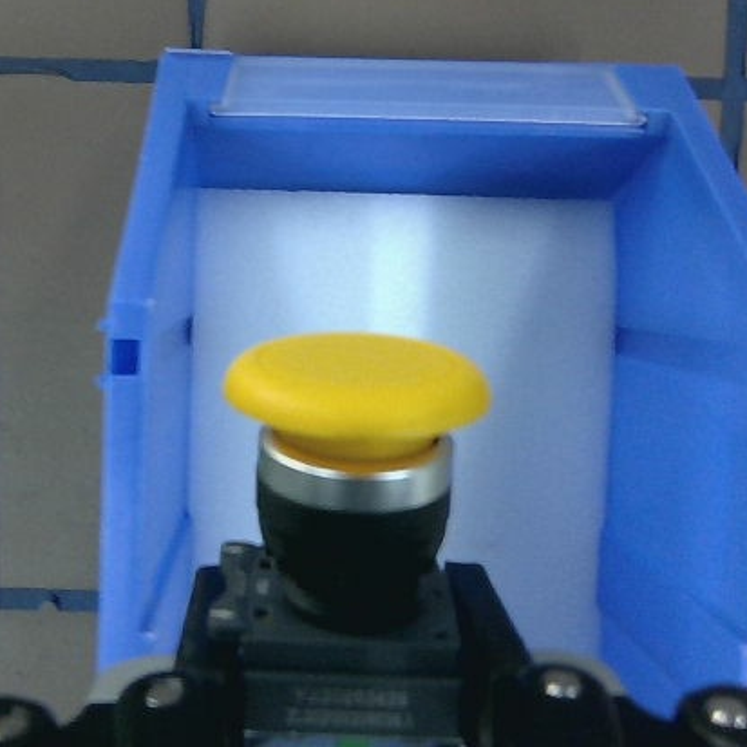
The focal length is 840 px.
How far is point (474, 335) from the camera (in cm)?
34.5
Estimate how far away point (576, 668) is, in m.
0.113
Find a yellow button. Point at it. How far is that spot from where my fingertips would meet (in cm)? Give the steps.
Where the fingertips would meet: pixel (340, 621), depth ≈ 16.0 cm
Yellow button: pixel (342, 398), depth ≈ 13.2 cm
Ahead = object depth − fingertip depth = 13.2 − 16.0 = -2.8 cm
Right of the fingertips ≈ -0.2 cm
Down from the fingertips ≈ -4.6 cm
Distance = √(ahead² + right² + down²) = √((-2.8)² + (-0.2)² + (-4.6)²) = 5.4 cm
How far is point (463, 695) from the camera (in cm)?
11.6
